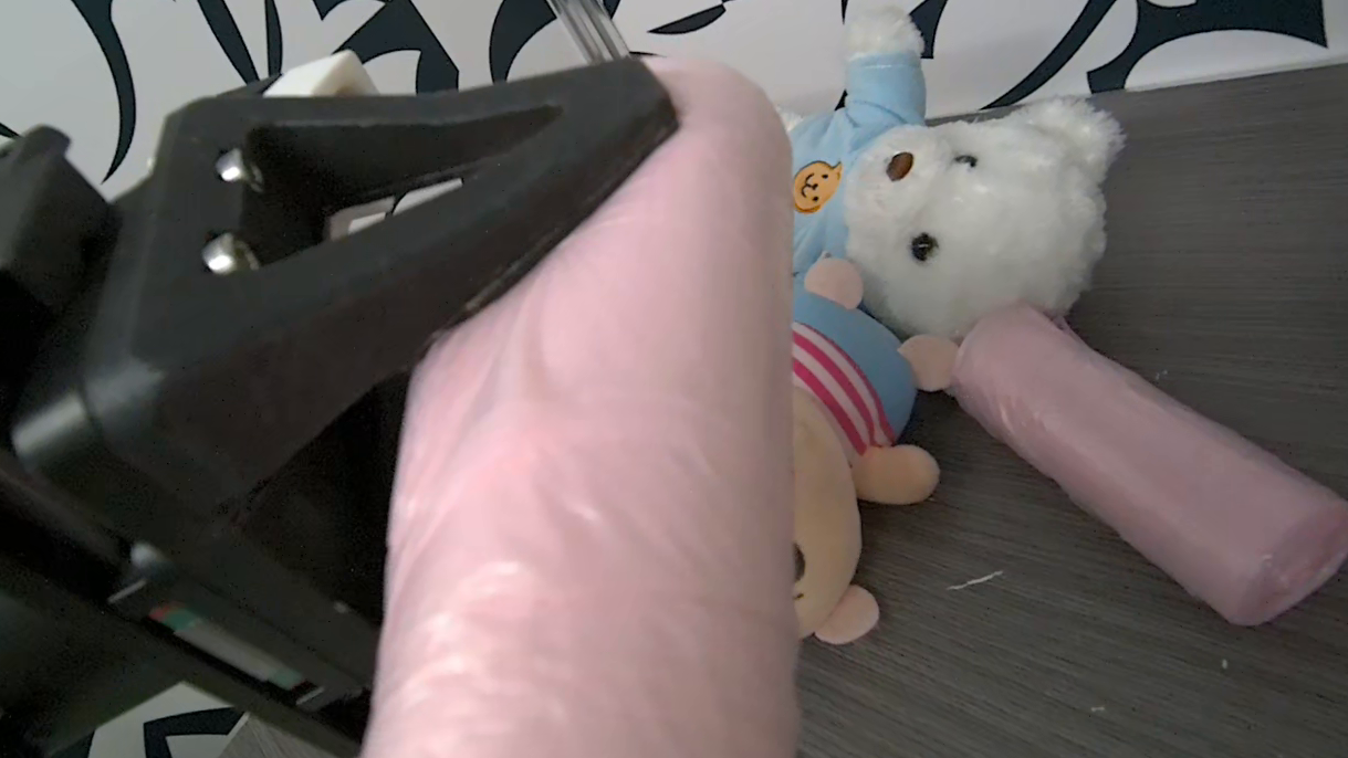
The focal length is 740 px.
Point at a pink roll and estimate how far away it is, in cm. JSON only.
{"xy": [1251, 535], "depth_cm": 23.9}
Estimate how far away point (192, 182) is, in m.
0.109
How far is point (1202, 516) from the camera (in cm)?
25.2
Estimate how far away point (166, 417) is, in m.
0.082
